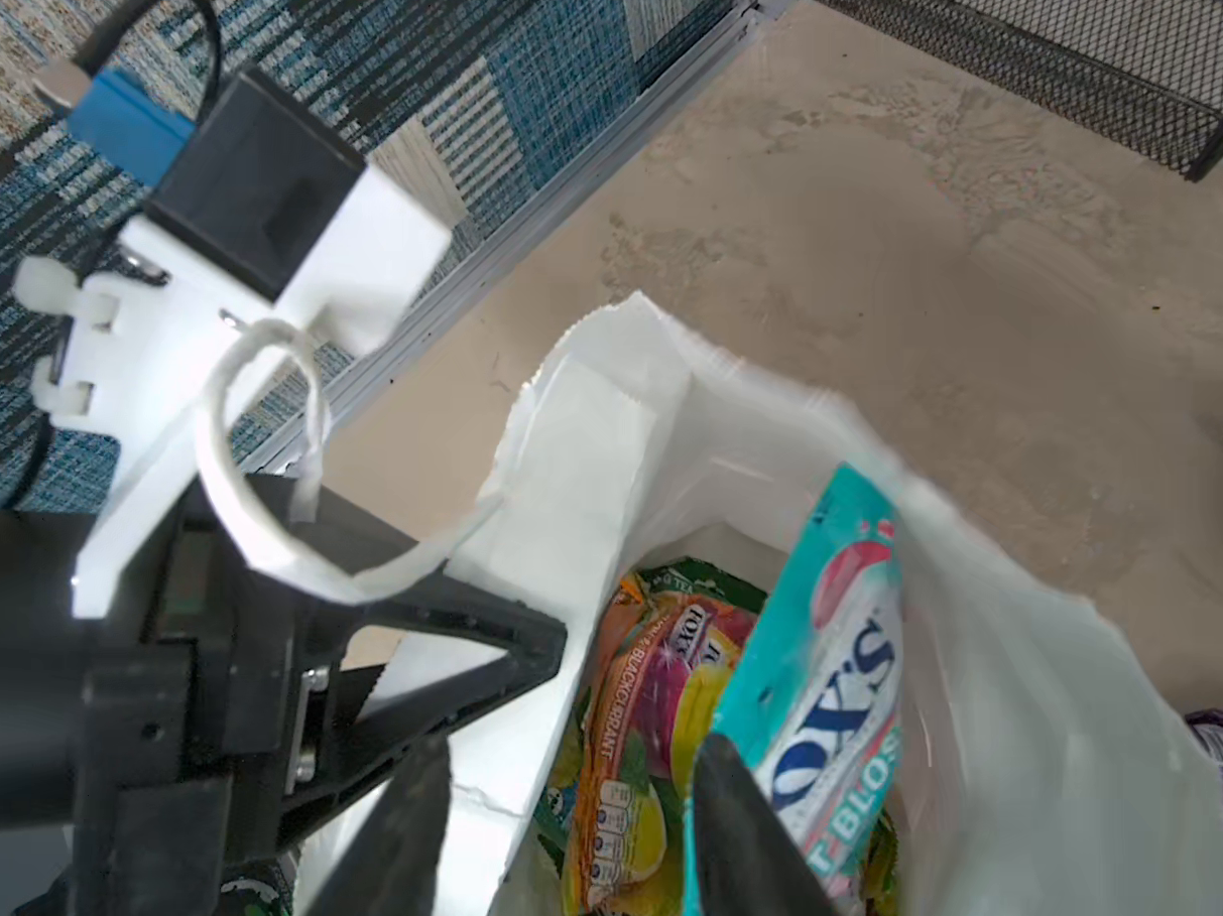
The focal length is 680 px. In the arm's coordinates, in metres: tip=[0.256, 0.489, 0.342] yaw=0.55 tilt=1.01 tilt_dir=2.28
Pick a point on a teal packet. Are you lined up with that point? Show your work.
Teal packet: pixel (818, 669)
Going straight down, the gripper lands at: (712, 805)
Gap right in the image ≈ 0.046 m
Gap up in the image ≈ 0.029 m
Image right, in the arm's axes = (cos(yaw), sin(yaw)) = (cos(0.55), sin(0.55)) = (0.853, 0.523)
Image up, in the arm's axes = (-sin(yaw), cos(yaw)) = (-0.523, 0.853)
Move = gap right * image right + gap up * image up = 0.046 * (0.853, 0.523) + 0.029 * (-0.523, 0.853) = (0.024, 0.049) m
Target = tip + move = (0.256, 0.489) + (0.024, 0.049) = (0.280, 0.538) m
Length of the move = sqrt(0.024^2 + 0.049^2) = 0.055 m
Lined up (within 0.02 m)? 0.055 >= 0.02, so no
